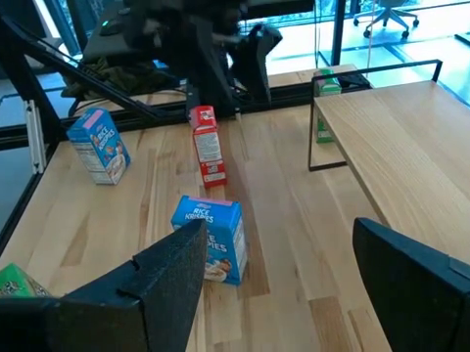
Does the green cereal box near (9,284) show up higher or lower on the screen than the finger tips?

In the image, the green cereal box near (9,284) appears lower than the finger tips.

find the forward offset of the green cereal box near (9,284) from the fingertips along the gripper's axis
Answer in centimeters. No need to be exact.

It's 16 centimeters.

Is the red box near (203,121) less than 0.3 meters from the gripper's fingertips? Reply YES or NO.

NO.

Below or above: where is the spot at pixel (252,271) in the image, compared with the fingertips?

In the image, the spot at pixel (252,271) is below the fingertips.

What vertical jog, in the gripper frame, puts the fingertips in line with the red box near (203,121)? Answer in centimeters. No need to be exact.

It's 4 centimeters down in the gripper's frame.

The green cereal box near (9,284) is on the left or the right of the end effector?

left

